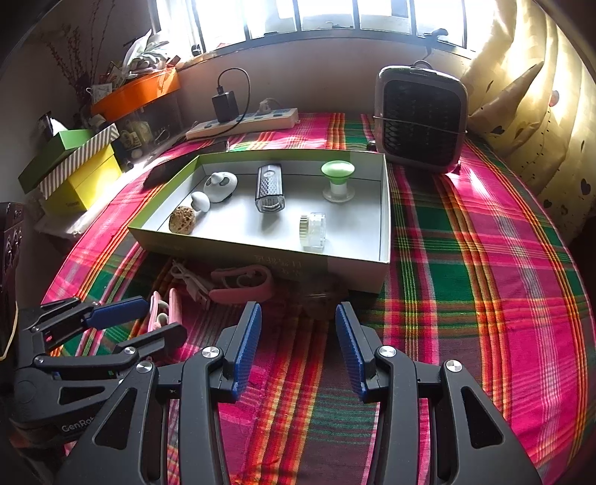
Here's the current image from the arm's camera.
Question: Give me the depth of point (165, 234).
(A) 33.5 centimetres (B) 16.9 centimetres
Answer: B

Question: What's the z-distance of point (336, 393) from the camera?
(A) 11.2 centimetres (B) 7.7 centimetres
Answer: A

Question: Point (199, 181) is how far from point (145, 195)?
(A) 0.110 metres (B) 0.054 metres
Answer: A

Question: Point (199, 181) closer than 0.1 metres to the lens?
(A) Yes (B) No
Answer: B

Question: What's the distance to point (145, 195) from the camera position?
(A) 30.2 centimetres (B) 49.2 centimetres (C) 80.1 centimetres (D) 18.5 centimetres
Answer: A

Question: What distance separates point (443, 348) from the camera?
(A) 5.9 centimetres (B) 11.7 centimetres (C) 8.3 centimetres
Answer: B

